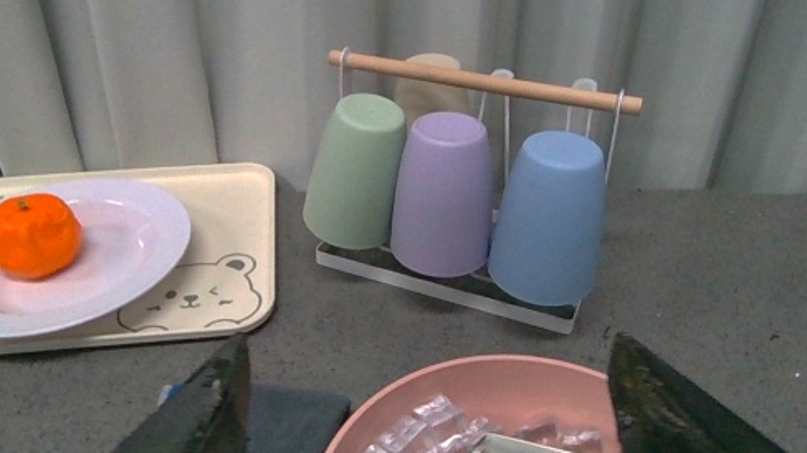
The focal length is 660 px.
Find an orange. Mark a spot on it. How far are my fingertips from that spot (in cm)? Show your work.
Where the fingertips would meet: at (414, 349), depth ≈ 10.0 cm
Orange: at (33, 233), depth ≈ 54.0 cm
Ahead = object depth - fingertip depth = 54.0 - 10.0 = 44.0 cm
Right of the fingertips ≈ -27.9 cm
Down from the fingertips ≈ 0.4 cm
Straight-line distance = sqrt(ahead^2 + right^2 + down^2) = sqrt(44.0^2 + (-27.9)^2 + 0.4^2) = 52.1 cm
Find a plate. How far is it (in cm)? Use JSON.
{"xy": [136, 225], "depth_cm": 62.5}
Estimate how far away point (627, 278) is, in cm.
57.7
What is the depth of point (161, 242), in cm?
58.5
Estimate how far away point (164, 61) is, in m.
0.65
